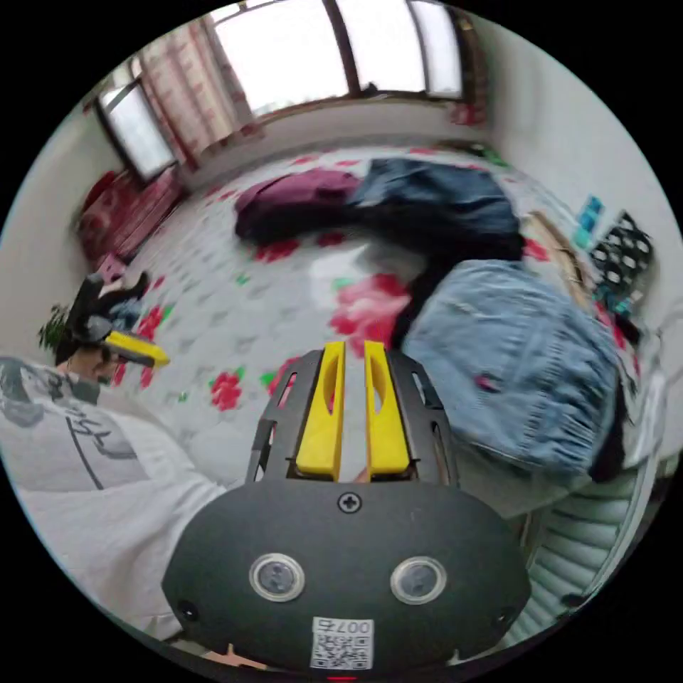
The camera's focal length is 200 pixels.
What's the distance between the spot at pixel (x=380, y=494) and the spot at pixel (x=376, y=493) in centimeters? 0.1
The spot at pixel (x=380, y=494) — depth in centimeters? 4.4
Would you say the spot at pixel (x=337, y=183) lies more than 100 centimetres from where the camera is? no
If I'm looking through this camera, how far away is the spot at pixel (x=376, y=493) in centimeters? 4.4
